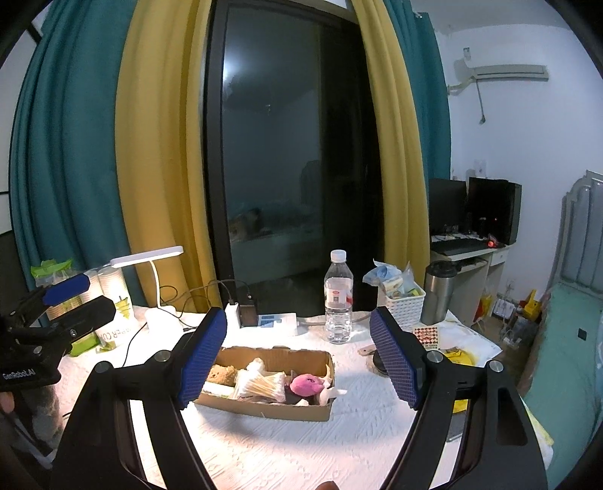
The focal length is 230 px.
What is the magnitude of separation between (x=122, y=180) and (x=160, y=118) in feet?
0.734

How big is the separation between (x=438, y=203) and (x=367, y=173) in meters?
0.633

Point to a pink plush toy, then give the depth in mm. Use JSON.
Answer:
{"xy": [307, 385], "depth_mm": 314}

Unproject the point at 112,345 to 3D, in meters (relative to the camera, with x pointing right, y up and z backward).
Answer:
(-0.500, -0.270, -0.434)

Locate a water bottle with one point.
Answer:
[338, 300]

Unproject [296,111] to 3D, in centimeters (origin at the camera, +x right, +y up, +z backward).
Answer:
(-0.6, 60.8, -92.7)

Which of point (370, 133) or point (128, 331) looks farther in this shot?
point (370, 133)

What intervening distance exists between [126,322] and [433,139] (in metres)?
1.871

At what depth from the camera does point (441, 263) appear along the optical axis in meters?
0.516

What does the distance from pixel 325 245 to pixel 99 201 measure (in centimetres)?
100.9

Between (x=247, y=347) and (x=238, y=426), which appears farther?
(x=247, y=347)

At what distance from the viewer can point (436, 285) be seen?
493 millimetres

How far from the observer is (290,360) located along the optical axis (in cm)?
41.5

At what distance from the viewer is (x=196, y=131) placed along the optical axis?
57.8 centimetres

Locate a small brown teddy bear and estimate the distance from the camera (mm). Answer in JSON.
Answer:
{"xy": [221, 374], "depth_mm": 371}

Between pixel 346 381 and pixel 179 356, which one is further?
pixel 346 381

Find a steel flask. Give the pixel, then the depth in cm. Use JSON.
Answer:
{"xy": [437, 292], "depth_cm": 49.4}

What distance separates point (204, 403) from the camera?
1.085ft

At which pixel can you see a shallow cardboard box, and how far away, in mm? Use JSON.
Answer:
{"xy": [264, 409], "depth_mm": 303}

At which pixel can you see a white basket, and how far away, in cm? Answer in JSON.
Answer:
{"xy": [400, 302], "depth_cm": 48.1}

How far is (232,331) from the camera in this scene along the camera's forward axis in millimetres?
550

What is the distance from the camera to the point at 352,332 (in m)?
0.556

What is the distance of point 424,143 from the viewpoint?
1.266m
